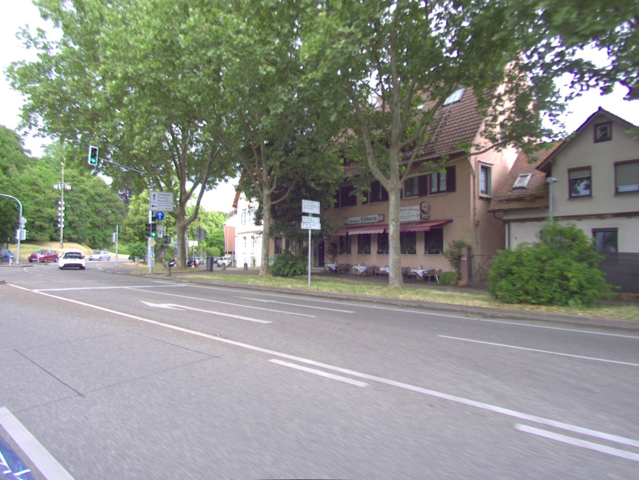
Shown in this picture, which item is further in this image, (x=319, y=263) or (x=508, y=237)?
(x=319, y=263)

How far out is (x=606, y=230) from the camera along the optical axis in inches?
655

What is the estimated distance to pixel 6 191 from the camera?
143 ft

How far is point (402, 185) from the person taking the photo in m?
15.5

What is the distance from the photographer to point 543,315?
10.1 metres

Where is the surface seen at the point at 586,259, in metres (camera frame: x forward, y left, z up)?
(12.28, -8.01, -0.56)

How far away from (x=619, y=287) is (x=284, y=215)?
17399mm

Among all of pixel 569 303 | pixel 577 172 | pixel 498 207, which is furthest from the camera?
pixel 498 207

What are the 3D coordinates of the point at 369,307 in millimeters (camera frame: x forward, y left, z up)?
(11542, -1422, -1886)

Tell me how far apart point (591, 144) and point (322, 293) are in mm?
12896

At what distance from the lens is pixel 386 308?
11.6 m

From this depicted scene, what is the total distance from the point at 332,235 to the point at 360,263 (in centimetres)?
276

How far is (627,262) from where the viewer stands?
49.0 ft

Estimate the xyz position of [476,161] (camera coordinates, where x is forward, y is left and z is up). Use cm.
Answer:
(2063, -798, 390)

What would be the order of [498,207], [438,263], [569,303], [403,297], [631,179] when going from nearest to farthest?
[569,303] < [403,297] < [631,179] < [498,207] < [438,263]

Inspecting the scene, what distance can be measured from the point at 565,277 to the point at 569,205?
7.87m

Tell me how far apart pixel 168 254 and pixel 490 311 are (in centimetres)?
6389

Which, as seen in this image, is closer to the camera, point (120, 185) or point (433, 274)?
point (433, 274)

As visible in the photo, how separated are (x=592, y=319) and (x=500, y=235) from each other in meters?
13.4

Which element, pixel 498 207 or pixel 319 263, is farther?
pixel 319 263

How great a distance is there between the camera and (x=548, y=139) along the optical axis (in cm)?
1448

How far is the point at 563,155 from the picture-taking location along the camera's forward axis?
58.4 feet

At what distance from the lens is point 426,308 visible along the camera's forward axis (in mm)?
11610
